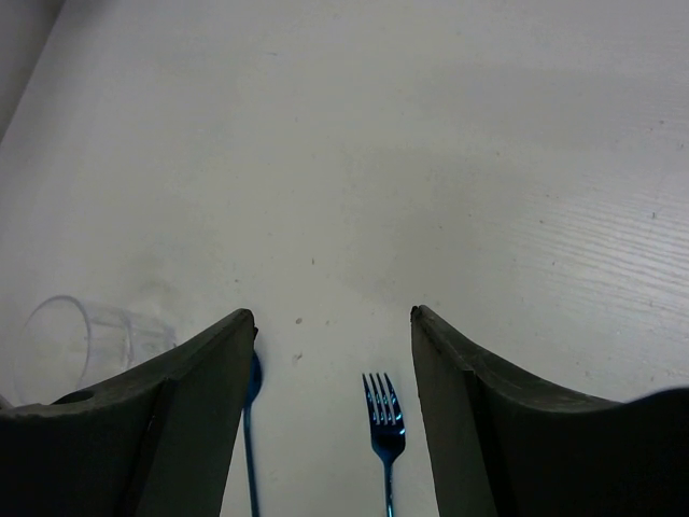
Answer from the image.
Find the depth of the blue fork. No need to be exact. Write "absent" for anything that's not in the picture.
Answer:
about 279 mm
Where in the image can you see a blue spoon? Write "absent" for anything that's not in the picture.
Answer:
(250,431)
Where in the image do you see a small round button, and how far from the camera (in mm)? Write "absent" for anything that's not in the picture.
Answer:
absent
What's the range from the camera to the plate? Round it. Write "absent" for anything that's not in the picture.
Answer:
absent
